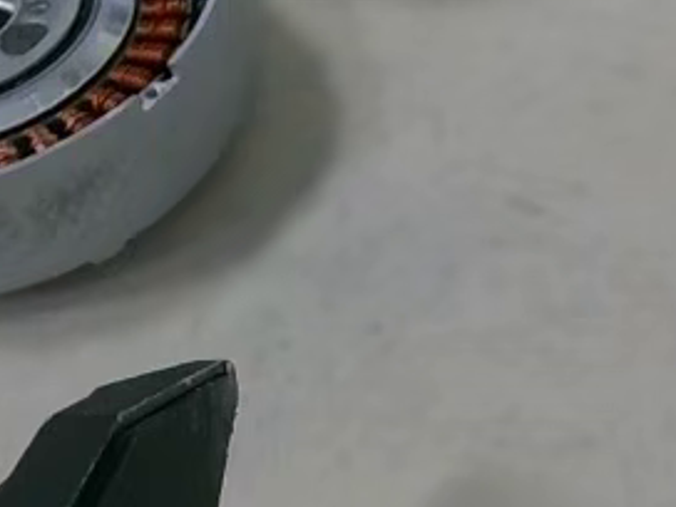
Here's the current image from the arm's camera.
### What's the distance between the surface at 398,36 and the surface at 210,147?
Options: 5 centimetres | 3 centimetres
5 centimetres

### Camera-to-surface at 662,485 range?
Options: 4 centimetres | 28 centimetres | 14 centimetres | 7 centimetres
14 centimetres

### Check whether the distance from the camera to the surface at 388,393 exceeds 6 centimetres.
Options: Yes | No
Yes

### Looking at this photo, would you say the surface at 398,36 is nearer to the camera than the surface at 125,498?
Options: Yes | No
No

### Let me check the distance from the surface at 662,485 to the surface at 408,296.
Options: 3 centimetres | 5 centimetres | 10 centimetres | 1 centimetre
5 centimetres

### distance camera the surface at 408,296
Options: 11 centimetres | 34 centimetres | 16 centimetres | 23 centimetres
16 centimetres

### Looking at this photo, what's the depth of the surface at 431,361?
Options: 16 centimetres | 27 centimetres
16 centimetres

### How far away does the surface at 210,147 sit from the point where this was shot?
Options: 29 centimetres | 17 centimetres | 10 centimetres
17 centimetres

